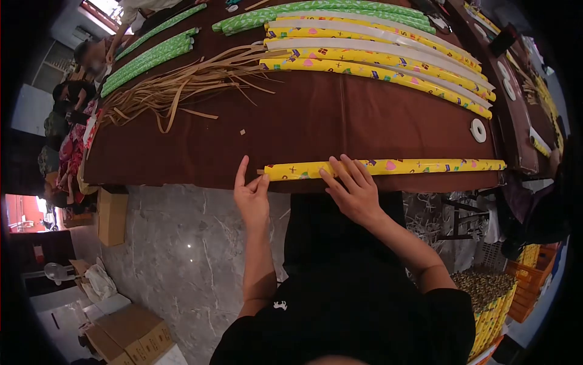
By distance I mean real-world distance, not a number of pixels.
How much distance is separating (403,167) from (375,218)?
11.7 cm

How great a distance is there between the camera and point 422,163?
31.5cm

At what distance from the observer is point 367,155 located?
358mm

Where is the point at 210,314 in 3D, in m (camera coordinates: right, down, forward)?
(-0.693, 1.124, 1.193)

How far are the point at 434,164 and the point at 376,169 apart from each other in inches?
5.79

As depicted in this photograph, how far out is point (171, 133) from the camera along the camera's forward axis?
42.4cm

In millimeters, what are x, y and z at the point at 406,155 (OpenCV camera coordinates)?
(251, -60, 348)

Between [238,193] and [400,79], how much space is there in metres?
0.438

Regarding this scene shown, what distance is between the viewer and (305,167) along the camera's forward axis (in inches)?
13.83

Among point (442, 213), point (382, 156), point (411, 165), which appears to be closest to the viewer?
point (411, 165)

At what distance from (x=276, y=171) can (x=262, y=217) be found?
0.092 meters

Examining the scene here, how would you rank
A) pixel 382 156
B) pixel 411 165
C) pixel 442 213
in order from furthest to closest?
pixel 442 213 > pixel 382 156 > pixel 411 165

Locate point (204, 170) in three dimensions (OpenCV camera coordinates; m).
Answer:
(-0.207, -0.030, 0.409)

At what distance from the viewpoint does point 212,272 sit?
1.214 m

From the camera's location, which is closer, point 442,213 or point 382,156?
point 382,156

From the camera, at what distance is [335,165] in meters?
0.335

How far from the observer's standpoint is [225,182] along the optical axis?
403 millimetres

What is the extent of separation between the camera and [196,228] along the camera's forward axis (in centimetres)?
124.9

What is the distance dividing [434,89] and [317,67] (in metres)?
0.304

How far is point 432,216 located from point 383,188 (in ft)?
3.419

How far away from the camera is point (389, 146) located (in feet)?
1.171

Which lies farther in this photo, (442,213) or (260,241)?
(442,213)

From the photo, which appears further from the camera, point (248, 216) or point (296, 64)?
point (296, 64)
